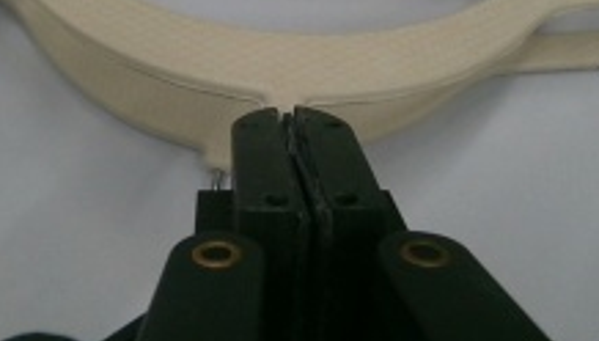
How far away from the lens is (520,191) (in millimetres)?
161

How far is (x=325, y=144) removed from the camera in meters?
0.092

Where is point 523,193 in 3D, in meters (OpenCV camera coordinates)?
(0.056, 0.006, 0.161)

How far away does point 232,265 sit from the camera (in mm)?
70

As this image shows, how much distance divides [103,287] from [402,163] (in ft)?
0.265

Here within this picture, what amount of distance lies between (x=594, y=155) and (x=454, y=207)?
0.138 ft

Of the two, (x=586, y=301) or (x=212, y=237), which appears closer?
(x=212, y=237)

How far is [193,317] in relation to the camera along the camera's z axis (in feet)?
0.204

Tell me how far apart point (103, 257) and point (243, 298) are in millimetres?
86

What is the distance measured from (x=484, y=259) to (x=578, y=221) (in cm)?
2.7

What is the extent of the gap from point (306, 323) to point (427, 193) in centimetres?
8.1

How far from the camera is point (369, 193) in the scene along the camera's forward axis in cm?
8.1

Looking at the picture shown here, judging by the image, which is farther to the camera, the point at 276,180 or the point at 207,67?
the point at 207,67

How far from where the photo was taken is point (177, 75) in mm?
112

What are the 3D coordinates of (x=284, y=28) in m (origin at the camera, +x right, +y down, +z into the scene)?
(-0.005, -0.040, 0.168)

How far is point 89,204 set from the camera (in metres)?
0.144

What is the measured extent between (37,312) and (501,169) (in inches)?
4.74

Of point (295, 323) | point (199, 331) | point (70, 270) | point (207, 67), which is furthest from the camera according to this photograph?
point (70, 270)

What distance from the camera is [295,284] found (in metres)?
0.081

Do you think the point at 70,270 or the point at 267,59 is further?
the point at 70,270

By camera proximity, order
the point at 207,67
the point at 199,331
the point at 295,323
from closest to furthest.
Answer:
the point at 199,331 → the point at 295,323 → the point at 207,67

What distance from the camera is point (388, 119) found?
153 millimetres

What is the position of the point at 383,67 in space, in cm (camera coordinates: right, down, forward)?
(1.6, -2.0, 11.9)
